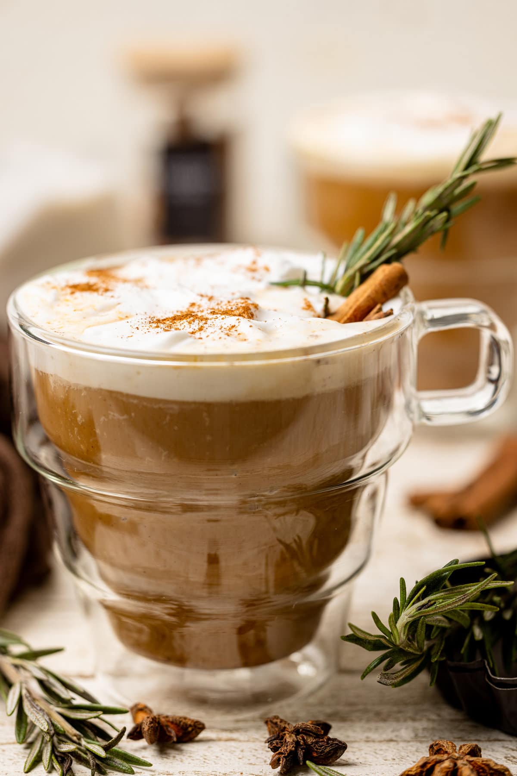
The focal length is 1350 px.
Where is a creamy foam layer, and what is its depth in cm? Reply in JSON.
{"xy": [192, 323], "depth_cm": 30.2}
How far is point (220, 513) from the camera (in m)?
0.303
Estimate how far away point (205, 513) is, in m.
0.302
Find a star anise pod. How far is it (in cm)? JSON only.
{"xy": [162, 726], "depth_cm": 31.1}
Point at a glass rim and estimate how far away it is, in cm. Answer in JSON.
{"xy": [202, 358], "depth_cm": 28.6}
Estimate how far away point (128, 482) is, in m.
0.303
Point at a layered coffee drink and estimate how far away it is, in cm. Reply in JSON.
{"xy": [213, 442], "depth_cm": 29.2}
